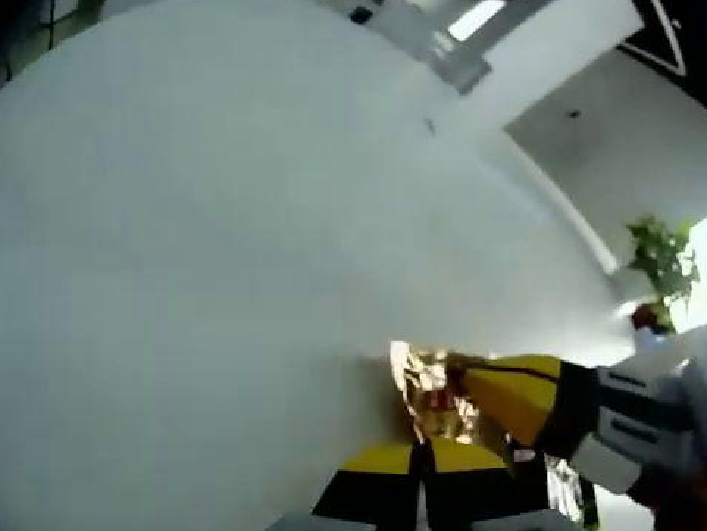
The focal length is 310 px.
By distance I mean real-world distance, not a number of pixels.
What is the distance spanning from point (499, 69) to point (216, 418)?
2.791m

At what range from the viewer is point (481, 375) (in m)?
0.126

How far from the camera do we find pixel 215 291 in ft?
0.370

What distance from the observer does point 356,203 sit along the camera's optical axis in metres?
0.192

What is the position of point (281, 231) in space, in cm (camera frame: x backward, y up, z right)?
(-14.8, 1.7, -3.5)

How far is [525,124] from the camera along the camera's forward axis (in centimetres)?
259.9

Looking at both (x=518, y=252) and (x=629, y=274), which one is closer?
(x=518, y=252)

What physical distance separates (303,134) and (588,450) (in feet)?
0.798

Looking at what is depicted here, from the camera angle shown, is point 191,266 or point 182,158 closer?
point 191,266

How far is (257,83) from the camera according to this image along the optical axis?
0.219 meters

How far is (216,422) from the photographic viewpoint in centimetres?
8.6

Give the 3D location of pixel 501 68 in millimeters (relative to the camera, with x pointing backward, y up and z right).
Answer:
(-1973, 1672, 1097)

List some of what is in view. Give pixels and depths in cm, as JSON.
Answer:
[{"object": "white table", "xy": [174, 240], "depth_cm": 11.4}, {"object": "crumpled gold foil packet", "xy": [424, 386], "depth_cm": 12.5}, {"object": "plant", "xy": [662, 253], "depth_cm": 59.2}]

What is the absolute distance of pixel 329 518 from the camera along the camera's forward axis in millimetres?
59

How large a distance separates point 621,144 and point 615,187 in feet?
1.425

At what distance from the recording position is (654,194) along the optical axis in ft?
5.220

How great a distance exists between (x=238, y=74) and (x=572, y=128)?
10.289 feet

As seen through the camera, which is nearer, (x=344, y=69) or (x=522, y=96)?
(x=344, y=69)
